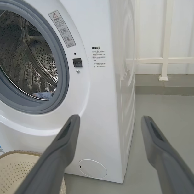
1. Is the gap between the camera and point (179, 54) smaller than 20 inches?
no
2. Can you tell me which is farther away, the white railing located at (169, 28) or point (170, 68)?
point (170, 68)
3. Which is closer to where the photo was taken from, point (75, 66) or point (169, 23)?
point (75, 66)
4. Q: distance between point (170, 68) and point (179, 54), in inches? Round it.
5 inches
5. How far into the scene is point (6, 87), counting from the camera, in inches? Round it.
21 inches
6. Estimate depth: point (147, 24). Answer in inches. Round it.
38 inches
